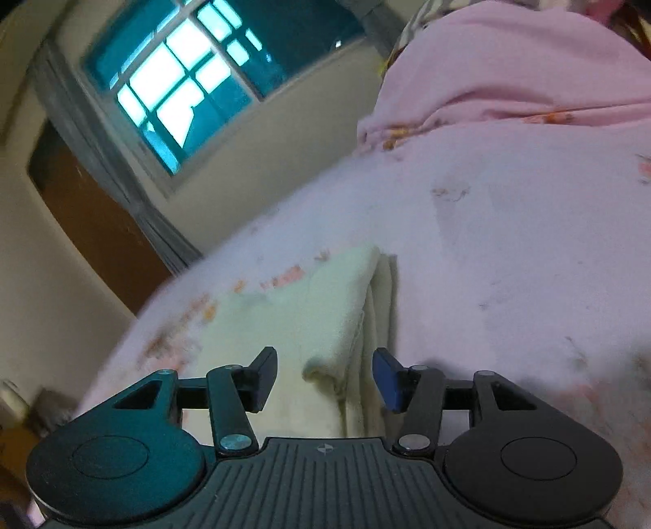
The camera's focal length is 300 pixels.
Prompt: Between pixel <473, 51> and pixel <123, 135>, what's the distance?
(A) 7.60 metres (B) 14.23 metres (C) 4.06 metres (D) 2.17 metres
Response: (D) 2.17 metres

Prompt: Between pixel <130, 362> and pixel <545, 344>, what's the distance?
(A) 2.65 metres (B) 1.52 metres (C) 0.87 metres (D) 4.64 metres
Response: (C) 0.87 metres

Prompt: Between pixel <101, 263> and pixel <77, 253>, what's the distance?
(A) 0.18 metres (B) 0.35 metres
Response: (B) 0.35 metres

